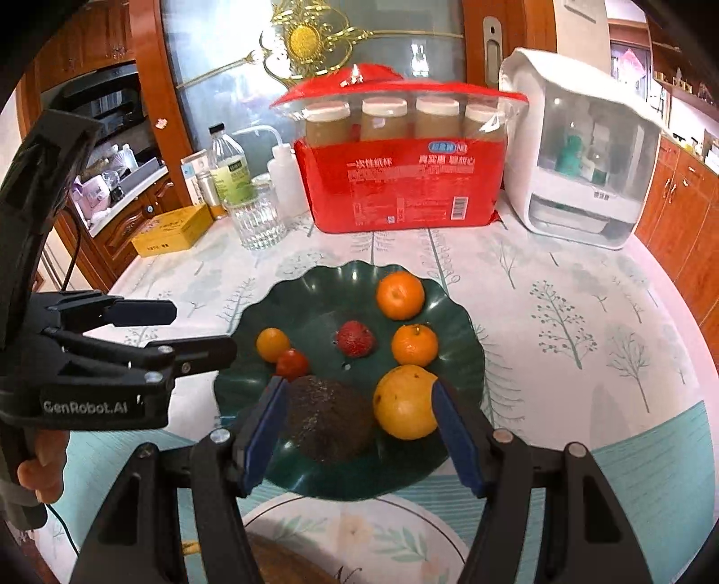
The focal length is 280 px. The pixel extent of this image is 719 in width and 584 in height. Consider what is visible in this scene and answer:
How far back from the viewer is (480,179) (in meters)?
0.316

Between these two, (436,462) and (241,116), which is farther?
(241,116)

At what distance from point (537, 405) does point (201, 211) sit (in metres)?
0.616

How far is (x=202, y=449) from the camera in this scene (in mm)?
64

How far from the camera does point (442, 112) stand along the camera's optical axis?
25.5cm

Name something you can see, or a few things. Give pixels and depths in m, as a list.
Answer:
- avocado (330, 420): 0.161 m
- large yellow-orange fruit (406, 405): 0.171 m

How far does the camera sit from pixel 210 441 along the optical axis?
0.068 meters

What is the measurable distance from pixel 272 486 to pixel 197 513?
6.74 inches

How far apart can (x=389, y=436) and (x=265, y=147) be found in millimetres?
514

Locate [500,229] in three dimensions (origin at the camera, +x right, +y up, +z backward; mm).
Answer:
(221, 126, -382)

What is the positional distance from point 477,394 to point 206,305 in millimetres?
336

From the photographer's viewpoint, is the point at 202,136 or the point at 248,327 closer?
the point at 248,327

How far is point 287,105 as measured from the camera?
25.8cm

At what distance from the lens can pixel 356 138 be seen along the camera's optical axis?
0.286m

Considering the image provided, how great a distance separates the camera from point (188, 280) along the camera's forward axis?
14.69 inches

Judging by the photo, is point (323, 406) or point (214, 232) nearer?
point (323, 406)

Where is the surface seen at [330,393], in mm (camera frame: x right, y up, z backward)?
(-20, -54, -171)

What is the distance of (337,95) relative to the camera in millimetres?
252
